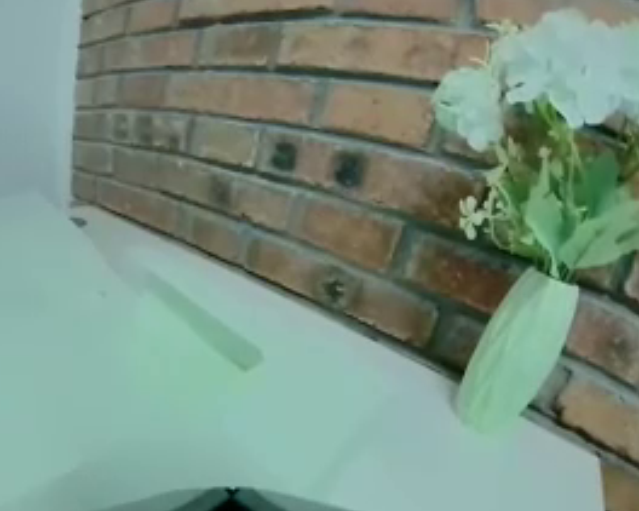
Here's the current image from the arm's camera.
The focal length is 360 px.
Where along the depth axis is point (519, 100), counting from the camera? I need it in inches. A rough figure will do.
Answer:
6 inches or so.
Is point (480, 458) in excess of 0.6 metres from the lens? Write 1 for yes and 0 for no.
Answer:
0
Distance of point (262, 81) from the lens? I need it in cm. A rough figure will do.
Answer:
Point (262, 81) sits about 40 centimetres away.
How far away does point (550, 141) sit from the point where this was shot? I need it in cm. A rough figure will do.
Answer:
Depth: 19 centimetres.
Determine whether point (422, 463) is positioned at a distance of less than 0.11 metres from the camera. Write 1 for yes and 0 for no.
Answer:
0
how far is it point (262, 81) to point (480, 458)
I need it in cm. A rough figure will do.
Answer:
Somewhere around 41 centimetres.
